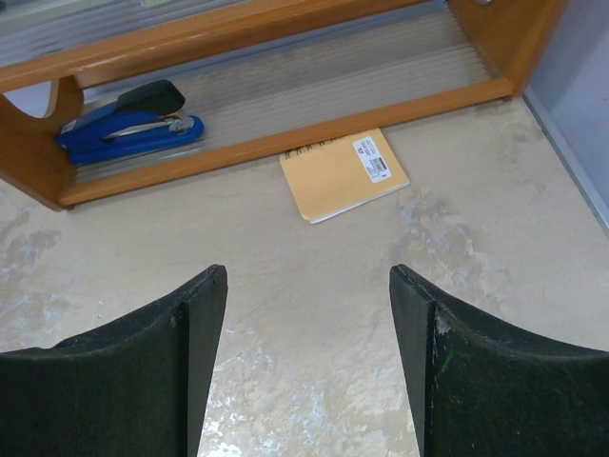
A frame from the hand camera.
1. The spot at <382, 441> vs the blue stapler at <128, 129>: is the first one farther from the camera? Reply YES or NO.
NO
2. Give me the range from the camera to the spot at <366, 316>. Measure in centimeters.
31.1 cm
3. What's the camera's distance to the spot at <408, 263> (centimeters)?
32.4 cm
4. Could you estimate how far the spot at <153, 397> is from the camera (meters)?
0.081 m
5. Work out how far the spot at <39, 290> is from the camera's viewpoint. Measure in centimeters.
36.3 cm
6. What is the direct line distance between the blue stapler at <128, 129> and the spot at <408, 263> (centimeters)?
31.5 cm
